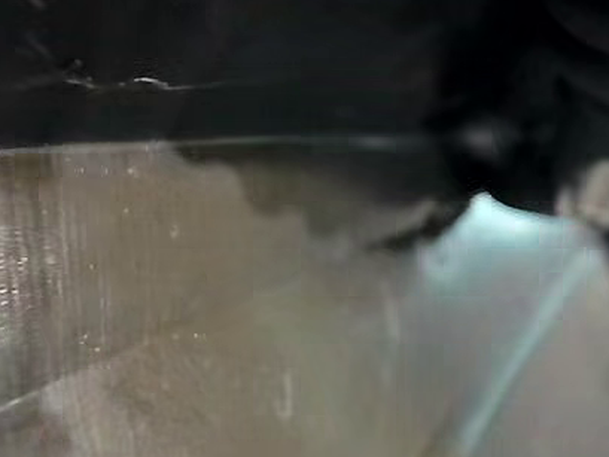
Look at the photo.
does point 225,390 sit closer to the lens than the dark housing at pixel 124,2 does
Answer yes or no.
No.
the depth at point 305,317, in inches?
~6.1 in.
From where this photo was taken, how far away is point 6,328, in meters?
~0.079 m.
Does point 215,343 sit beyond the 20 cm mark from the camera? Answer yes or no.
No.
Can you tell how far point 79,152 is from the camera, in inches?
~3.3 in.
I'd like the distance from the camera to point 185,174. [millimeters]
~133 mm.
